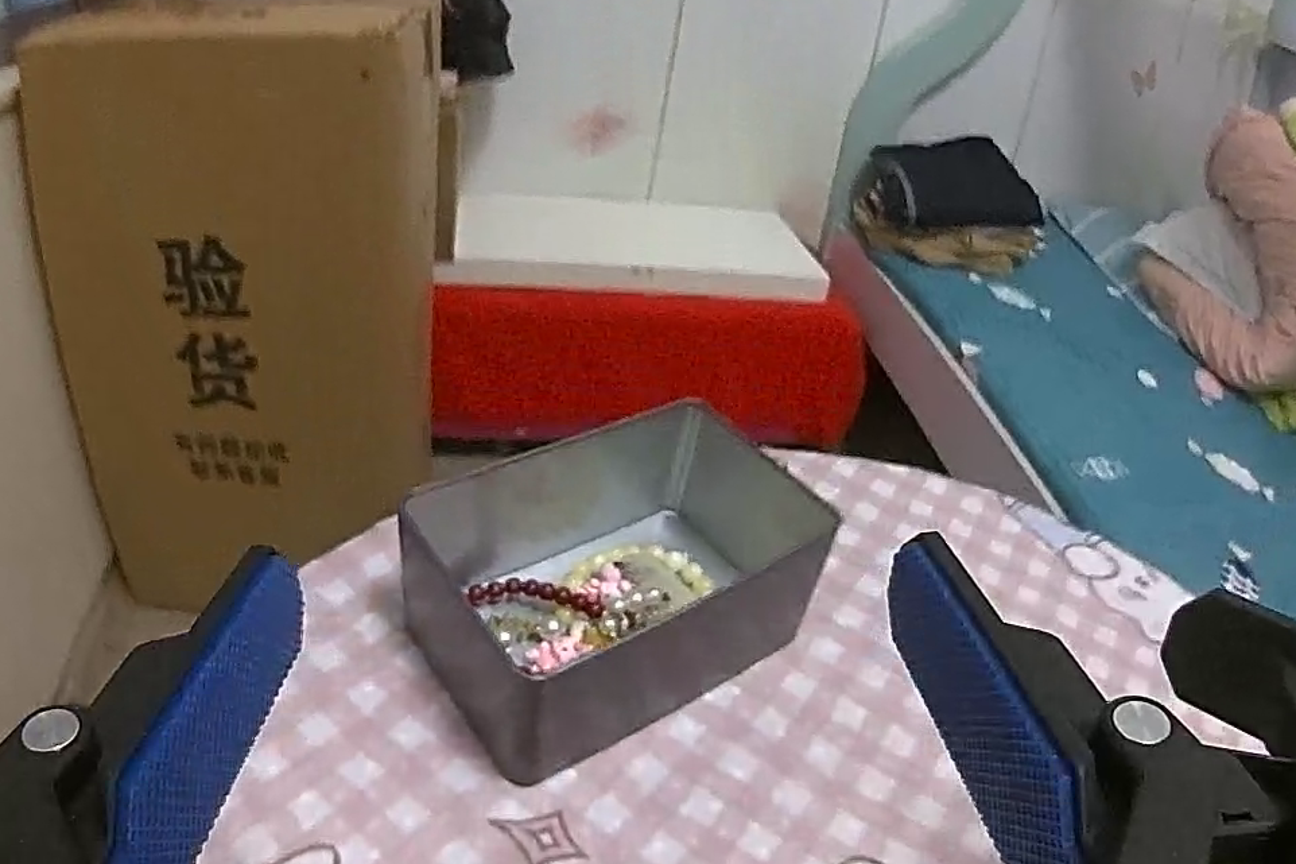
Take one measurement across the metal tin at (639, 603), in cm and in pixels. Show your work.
Actual size ≈ 11.4 cm
Endpoints: (553, 445), (692, 699)
Size in pixels = √((692 - 553)² + (699 - 445)²) = 290 px
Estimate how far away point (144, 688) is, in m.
0.077
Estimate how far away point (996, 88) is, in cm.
154.9
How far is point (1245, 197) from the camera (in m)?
1.199
